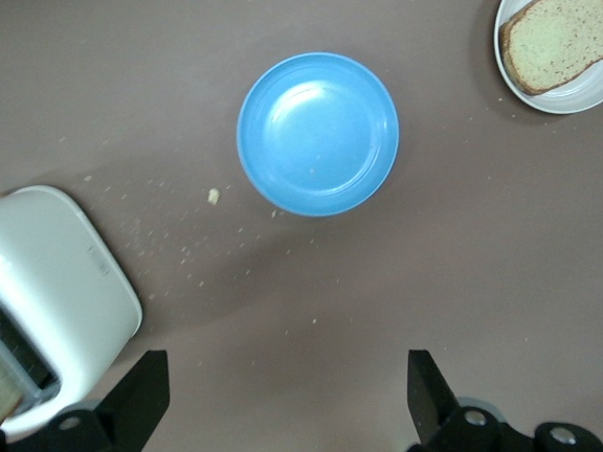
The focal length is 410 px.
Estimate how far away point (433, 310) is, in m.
0.589
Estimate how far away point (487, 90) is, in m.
0.525
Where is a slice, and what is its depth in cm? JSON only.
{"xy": [564, 30], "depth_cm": 49.2}
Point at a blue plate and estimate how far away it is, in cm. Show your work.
Pixel: (317, 122)
Opposite edges: (317, 52), (317, 216)
Apparent span = 216 − 52 = 164 px
Actual span ≈ 20.0 cm
Depth = focal length × actual span / apparent span = 410 × 20.0 / 164 = 50.0 cm
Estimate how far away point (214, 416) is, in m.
0.601
